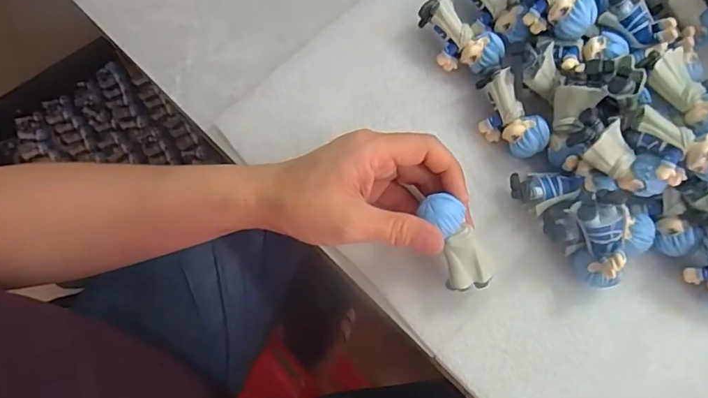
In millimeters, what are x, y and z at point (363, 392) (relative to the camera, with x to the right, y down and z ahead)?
(11, 215, 585)

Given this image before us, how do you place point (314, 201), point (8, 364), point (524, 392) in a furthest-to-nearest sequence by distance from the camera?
point (524, 392) → point (314, 201) → point (8, 364)

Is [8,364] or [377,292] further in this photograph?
[377,292]

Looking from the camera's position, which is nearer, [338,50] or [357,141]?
[357,141]

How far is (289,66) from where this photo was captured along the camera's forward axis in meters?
0.359

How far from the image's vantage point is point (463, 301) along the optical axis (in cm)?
33.0

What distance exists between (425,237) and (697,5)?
25.2 centimetres

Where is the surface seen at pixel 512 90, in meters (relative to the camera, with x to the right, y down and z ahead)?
(0.101, -0.069, 0.333)

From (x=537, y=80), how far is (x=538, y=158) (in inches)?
2.03

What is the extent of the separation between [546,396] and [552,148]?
15.3 centimetres

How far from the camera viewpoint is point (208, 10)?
38.3cm

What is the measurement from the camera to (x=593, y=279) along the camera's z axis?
31.2 centimetres

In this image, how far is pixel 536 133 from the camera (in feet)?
1.074

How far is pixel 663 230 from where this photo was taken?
319mm

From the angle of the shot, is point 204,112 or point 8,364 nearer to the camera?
point 8,364

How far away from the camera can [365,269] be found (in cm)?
33.0

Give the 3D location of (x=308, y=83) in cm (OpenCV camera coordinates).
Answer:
(-3.1, -7.9, 35.7)

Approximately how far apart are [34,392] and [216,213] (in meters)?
0.122

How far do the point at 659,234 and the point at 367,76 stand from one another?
0.213m

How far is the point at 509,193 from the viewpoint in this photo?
0.344 metres

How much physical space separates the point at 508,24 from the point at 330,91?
0.128 m

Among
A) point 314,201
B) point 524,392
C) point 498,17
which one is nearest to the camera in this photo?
point 314,201

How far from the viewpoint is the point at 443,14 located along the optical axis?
34.6 cm
